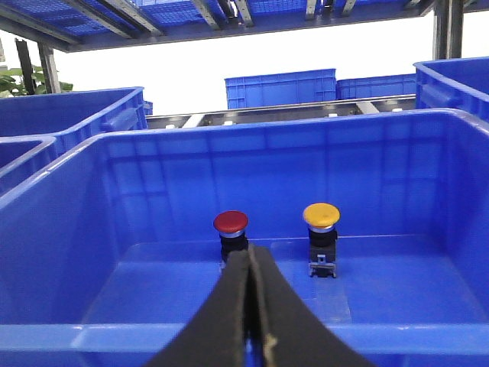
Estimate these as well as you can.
- If we keep only the pixel columns to the left of the yellow button located at (319, 214)'s center, is the red button located at (231, 221)'s center kept?
- yes
- Which one, the yellow button located at (319, 214) or the red button located at (231, 221), is not the leftmost of the two?
- the yellow button
